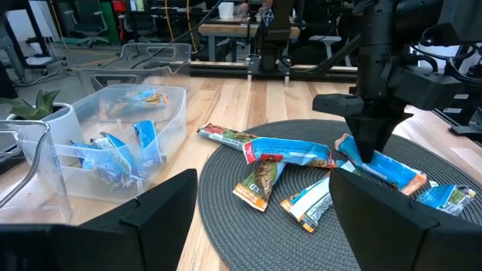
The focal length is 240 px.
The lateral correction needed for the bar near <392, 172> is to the right.
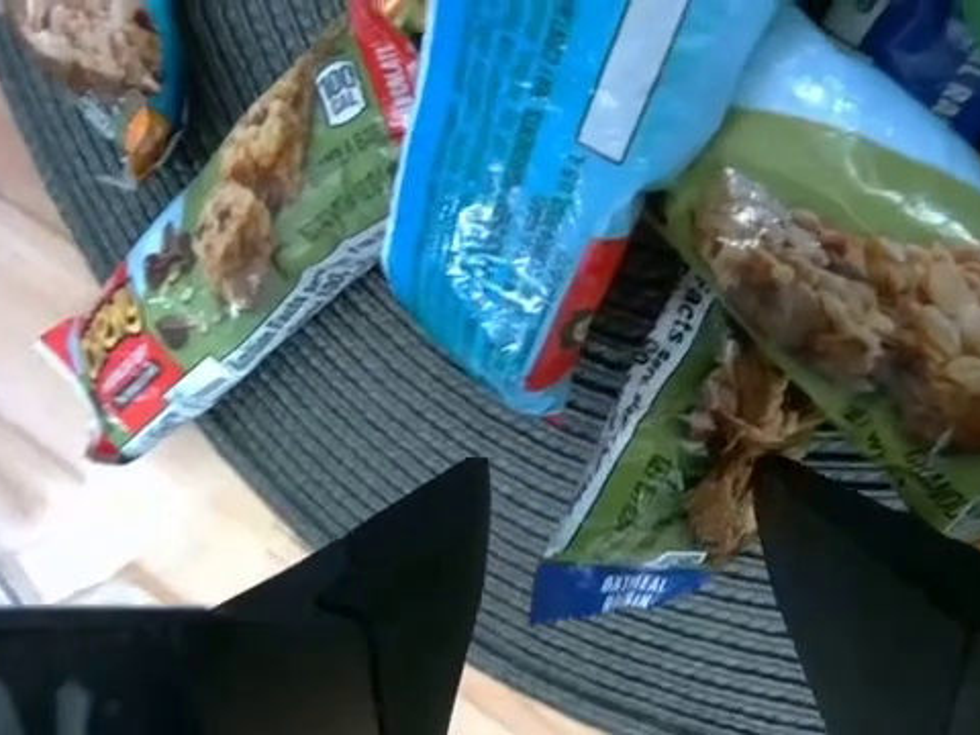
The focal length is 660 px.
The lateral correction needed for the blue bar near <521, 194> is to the left.
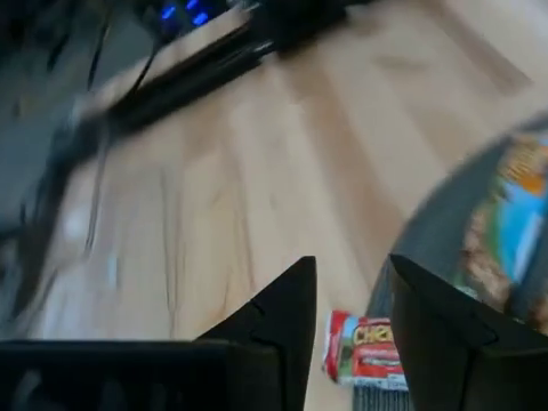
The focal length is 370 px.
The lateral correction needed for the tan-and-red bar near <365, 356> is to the right.
